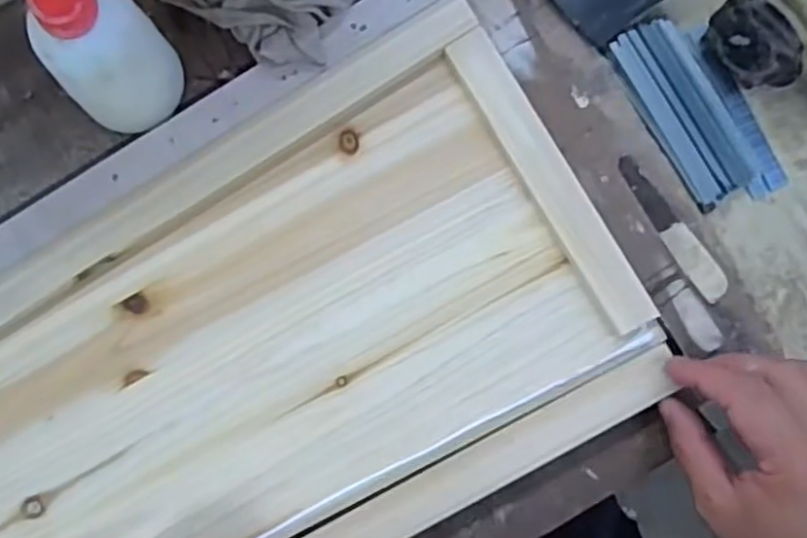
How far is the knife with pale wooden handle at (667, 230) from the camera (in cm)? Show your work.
Endpoints: (619, 160), (723, 298)
True span ≈ 10.7 cm
Apparent span = √((723 - 619)² + (298 - 160)²) = 173 px
Focal length ≈ 710 px
Distance from the camera = focal length × true span / apparent span = 710 × 10.7 / 173 = 43.9 cm
